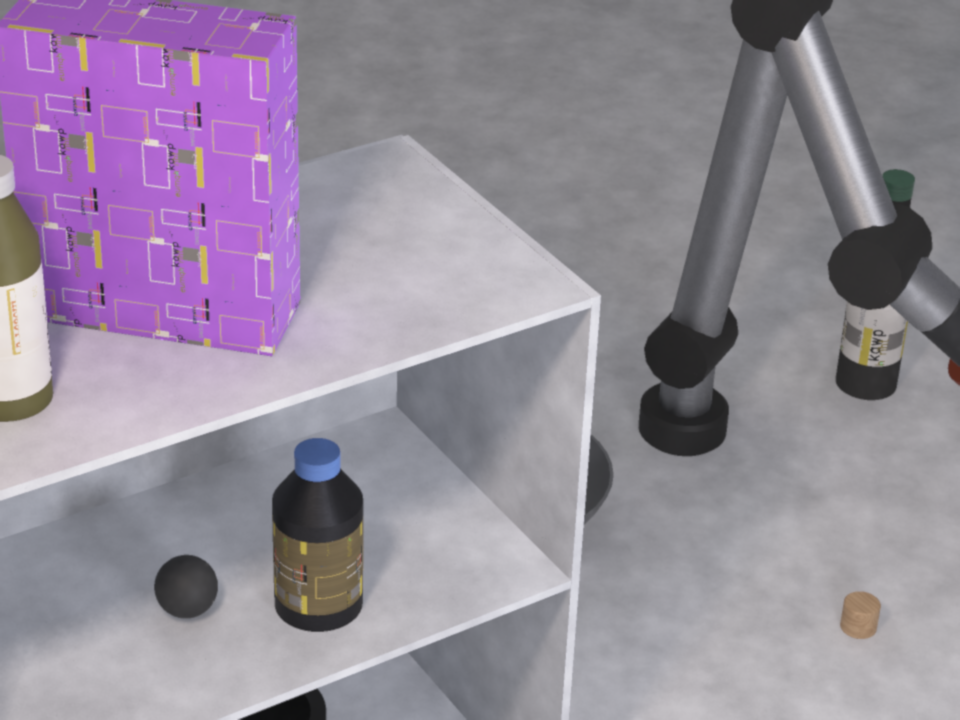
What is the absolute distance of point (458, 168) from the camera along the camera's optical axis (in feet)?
8.273

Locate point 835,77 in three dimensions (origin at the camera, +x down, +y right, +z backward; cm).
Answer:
(-22.8, 28.7, -181.6)

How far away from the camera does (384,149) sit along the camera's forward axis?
158.5cm

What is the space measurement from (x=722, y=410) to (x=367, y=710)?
496 millimetres

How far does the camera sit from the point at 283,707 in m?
1.762

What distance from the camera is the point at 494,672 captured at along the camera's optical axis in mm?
1717

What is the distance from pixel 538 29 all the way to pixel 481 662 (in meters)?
1.264

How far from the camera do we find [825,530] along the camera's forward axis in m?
2.009

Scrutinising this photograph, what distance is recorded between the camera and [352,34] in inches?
109.74

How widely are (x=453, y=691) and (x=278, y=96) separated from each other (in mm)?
656

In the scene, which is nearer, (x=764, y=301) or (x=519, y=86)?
(x=764, y=301)

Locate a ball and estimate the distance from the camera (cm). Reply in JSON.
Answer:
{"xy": [186, 586], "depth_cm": 149.5}

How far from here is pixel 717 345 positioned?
2041 millimetres

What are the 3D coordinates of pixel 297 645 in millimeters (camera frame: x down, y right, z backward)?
(191, -122, -1503)

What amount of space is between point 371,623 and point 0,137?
1203 millimetres

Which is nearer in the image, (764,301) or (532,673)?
(532,673)

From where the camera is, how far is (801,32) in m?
1.816

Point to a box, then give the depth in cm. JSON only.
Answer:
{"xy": [158, 165], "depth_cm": 130.9}

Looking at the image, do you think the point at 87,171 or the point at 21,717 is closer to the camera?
the point at 87,171
